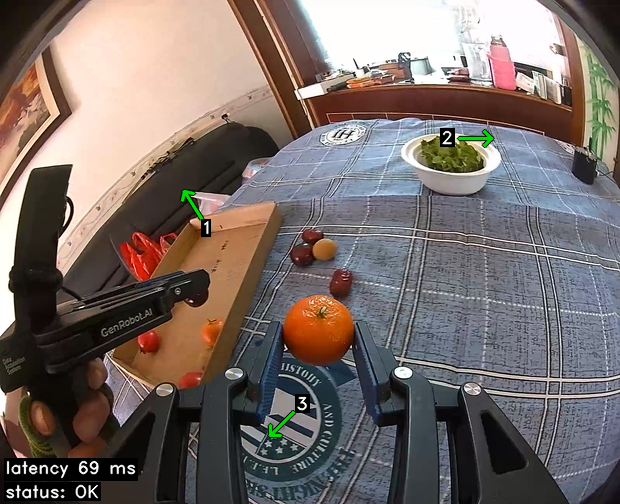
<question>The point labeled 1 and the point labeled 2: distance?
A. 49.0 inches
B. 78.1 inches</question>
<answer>A.</answer>
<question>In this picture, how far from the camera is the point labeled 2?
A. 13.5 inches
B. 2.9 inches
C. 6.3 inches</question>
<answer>A.</answer>
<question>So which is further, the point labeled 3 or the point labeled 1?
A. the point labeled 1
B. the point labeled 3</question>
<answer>A.</answer>
